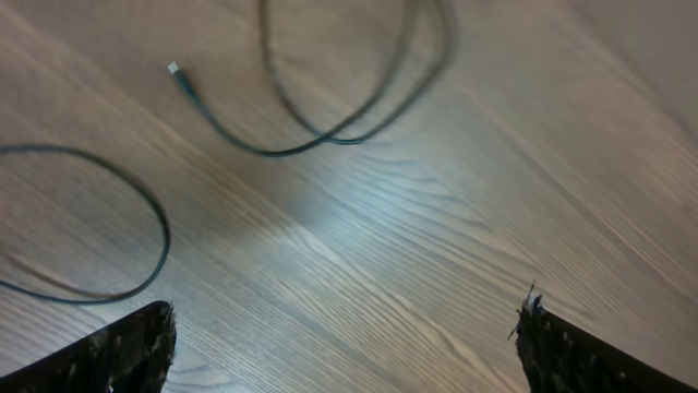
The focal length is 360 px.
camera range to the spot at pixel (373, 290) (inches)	14.3
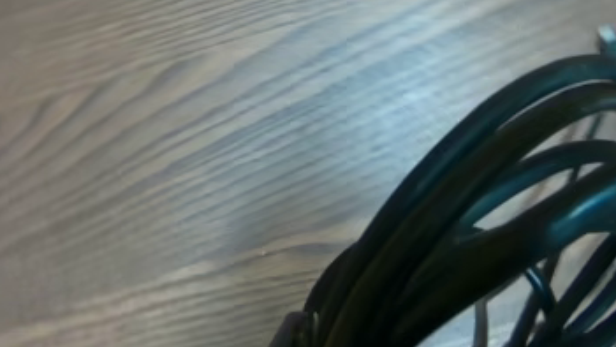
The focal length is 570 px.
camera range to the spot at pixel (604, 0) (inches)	13.0
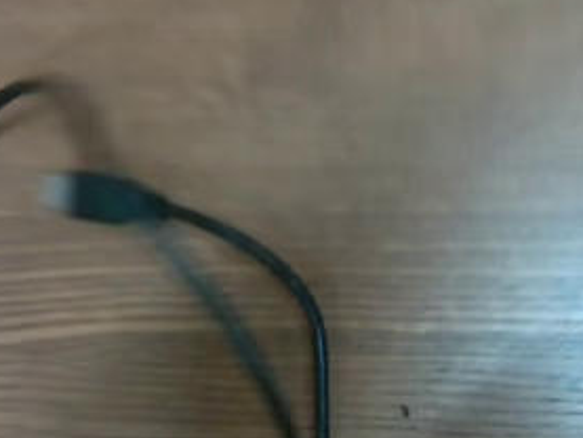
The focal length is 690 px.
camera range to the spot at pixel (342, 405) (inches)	8.7
